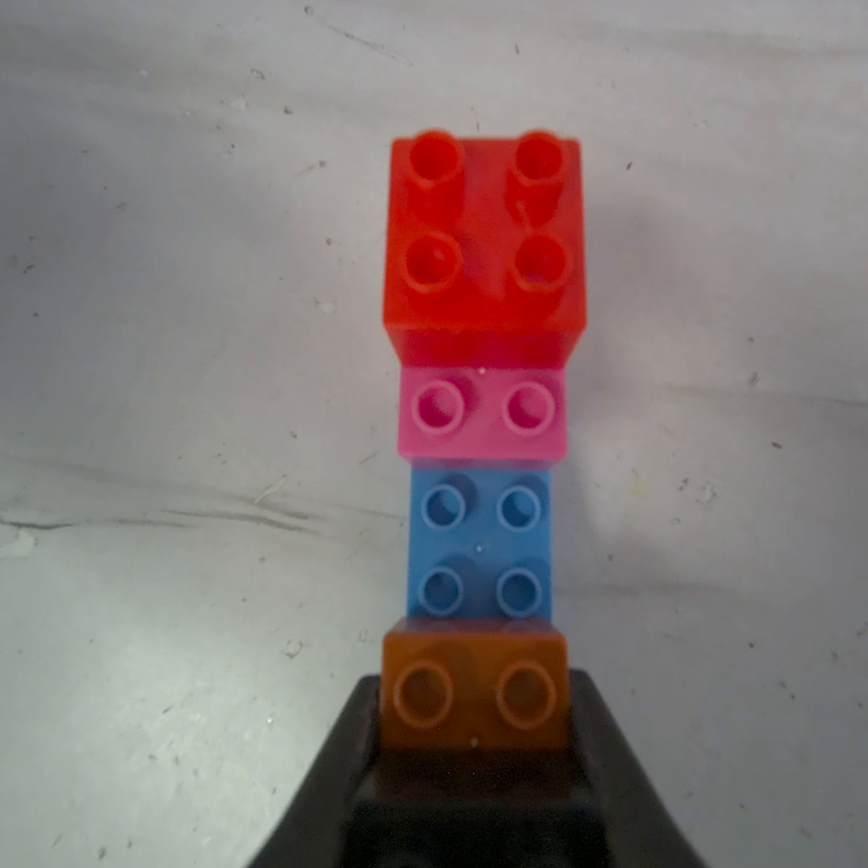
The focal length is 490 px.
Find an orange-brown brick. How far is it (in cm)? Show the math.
Position in the image: (474, 679)
Edges: (380, 684), (568, 684)
Size in the image = 568 - 380 = 188 px
Real size ≈ 3.0 cm
Distance = focal length * real size / size in the image = 490 * 3.0 / 188 = 7.8 cm
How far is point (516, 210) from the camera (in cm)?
8.1
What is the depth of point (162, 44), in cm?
15.2
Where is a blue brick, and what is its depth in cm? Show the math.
Position in the image: (479, 513)
Edges: (409, 542), (550, 545)
Size in the image = sqrt((550 - 409)^2 + (545 - 542)^2) = 141 px
Real size ≈ 2.8 cm
Distance = focal length * real size / size in the image = 490 * 2.8 / 141 = 9.7 cm
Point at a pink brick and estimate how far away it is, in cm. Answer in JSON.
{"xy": [474, 414], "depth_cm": 8.8}
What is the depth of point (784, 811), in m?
0.115
